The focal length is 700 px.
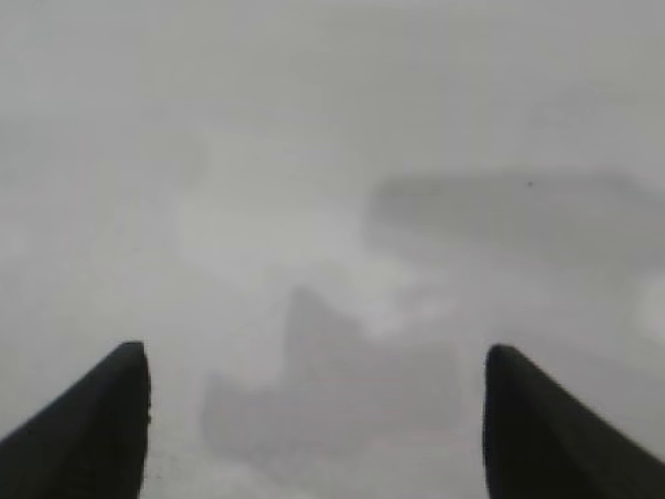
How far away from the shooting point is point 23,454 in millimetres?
85

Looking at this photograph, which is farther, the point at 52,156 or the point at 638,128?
the point at 52,156

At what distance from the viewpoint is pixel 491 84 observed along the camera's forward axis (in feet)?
0.757

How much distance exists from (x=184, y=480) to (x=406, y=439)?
0.261 ft

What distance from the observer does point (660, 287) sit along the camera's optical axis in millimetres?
214

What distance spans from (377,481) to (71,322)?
12.6 cm

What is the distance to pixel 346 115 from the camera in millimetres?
243

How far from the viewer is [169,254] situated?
0.257 metres

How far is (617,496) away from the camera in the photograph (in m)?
0.079

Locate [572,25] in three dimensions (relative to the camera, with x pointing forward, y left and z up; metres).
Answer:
(0.226, -0.077, 0.072)

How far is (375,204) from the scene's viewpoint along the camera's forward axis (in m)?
0.238

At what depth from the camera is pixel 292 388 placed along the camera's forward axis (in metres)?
0.241

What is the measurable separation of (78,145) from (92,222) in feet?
0.102

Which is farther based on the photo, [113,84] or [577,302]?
[113,84]

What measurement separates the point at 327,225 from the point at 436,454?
0.082 meters

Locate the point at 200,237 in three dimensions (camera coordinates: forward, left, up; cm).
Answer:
(25.4, 4.8, 0.4)

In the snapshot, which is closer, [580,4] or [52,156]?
[580,4]

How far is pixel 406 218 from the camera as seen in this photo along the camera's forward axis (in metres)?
0.235

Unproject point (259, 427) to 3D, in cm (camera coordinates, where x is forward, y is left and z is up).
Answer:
(24.3, 2.5, -6.0)

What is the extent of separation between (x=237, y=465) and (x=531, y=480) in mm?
160
